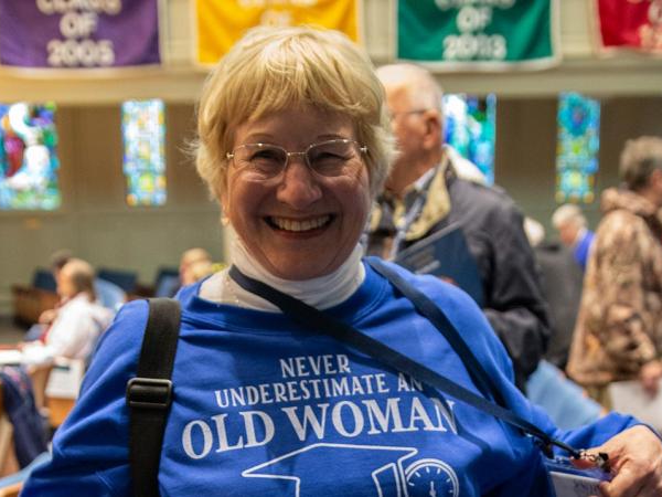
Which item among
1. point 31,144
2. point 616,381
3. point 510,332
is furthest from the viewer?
point 31,144

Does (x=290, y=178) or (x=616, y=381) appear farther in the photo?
(x=616, y=381)

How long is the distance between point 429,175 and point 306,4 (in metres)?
5.13

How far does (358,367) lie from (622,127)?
481 inches

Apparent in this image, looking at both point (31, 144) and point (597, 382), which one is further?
point (31, 144)

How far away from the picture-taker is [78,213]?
1161 centimetres

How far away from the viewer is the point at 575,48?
23.1 feet

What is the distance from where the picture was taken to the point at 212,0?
660 cm

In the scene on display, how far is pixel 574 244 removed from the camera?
6.27 meters

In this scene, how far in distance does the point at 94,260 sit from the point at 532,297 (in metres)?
10.9

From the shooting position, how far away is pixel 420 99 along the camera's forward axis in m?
1.97

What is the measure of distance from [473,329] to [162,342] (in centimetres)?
57

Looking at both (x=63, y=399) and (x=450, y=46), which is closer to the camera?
(x=63, y=399)

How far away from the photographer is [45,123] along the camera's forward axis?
37.8 feet

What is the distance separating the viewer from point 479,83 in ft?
23.3

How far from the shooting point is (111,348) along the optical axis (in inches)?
40.8

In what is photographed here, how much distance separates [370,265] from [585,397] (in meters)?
2.47

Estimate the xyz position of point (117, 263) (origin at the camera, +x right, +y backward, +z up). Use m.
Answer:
(-3.84, -11.74, -0.27)

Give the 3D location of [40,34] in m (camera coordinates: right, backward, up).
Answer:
(-2.96, -6.63, 2.17)

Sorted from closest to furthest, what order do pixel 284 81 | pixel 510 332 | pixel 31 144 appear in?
pixel 284 81, pixel 510 332, pixel 31 144

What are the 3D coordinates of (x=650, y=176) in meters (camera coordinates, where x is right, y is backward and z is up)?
(1.43, -2.98, 0.32)

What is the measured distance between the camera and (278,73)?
990mm

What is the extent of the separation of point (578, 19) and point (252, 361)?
706 centimetres
